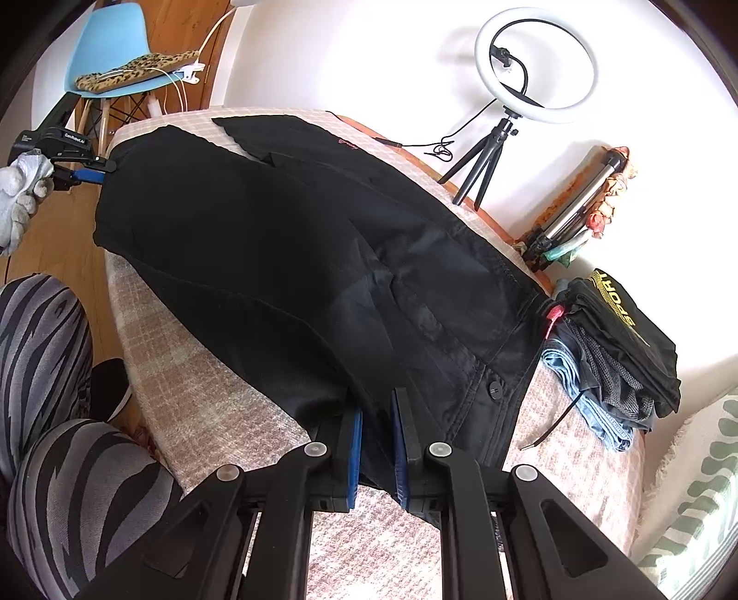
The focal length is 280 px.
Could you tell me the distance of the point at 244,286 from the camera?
195 millimetres

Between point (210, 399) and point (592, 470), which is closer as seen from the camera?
point (210, 399)

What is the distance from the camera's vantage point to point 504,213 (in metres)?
0.543

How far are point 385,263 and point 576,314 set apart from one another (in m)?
0.254

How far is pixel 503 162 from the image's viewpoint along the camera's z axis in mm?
493

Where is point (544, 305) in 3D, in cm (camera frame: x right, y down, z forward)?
(22.6, -1.8, 32.5)

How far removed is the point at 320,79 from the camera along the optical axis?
2.351ft

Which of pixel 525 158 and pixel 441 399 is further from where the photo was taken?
pixel 525 158

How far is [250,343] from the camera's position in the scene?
12.8 cm

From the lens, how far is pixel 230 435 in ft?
0.483

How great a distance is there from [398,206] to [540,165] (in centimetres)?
37.1

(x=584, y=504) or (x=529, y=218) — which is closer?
(x=584, y=504)

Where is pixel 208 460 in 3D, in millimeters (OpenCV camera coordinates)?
(-95, 82, 132)

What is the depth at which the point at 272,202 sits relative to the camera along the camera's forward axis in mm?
250

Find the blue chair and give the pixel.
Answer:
[111,60]

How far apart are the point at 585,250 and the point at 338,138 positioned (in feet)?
1.742

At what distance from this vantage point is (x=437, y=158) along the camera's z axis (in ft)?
1.956

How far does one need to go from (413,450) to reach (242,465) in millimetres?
119
